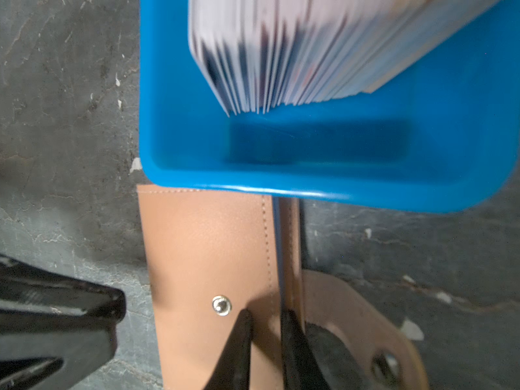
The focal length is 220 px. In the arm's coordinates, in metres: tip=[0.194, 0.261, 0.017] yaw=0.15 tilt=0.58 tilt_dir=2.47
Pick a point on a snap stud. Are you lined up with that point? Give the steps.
Snap stud: pixel (221, 305)
Spot straight below the gripper: (271, 320)
Gap right in the image ~ -0.023 m
Gap up in the image ~ 0.003 m
Image right, in the arm's axes = (cos(yaw), sin(yaw)) = (cos(0.15), sin(0.15)) = (0.989, 0.149)
Image up, in the arm's axes = (-sin(yaw), cos(yaw)) = (-0.149, 0.989)
Move = gap right * image right + gap up * image up = -0.023 * (0.989, 0.149) + 0.003 * (-0.149, 0.989) = (-0.023, 0.000) m
New position = tip + move = (0.194, 0.261) + (-0.023, 0.000) = (0.171, 0.261) m
Length of the move = sqrt((-0.023)**2 + 0.000**2) = 0.023 m
Lined up (within 0.02 m)? 0.023 >= 0.02, so no
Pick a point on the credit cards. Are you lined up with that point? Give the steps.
Credit cards: pixel (306, 50)
Spot straight below the gripper: (271, 320)
Gap right in the image ~ 0.024 m
Gap up in the image ~ 0.083 m
Image right, in the arm's axes = (cos(yaw), sin(yaw)) = (cos(0.15), sin(0.15)) = (0.989, 0.149)
Image up, in the arm's axes = (-sin(yaw), cos(yaw)) = (-0.149, 0.989)
Move = gap right * image right + gap up * image up = 0.024 * (0.989, 0.149) + 0.083 * (-0.149, 0.989) = (0.011, 0.086) m
New position = tip + move = (0.194, 0.261) + (0.011, 0.086) = (0.205, 0.347) m
Length of the move = sqrt(0.011**2 + 0.086**2) = 0.087 m
Lined up (within 0.02 m)? 0.087 >= 0.02, so no
